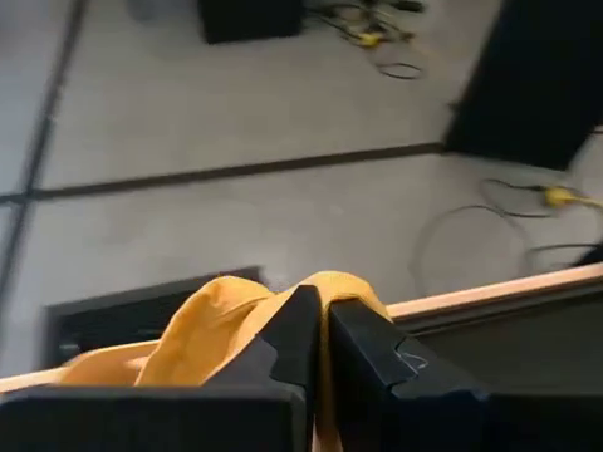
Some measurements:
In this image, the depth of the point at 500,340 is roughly 0.49 m.
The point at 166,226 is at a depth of 1.61 m.
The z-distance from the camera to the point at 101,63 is 2.27 m.
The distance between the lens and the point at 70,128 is 1.93 m.
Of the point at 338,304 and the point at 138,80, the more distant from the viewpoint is the point at 138,80.
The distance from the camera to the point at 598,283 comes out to 0.53 m.
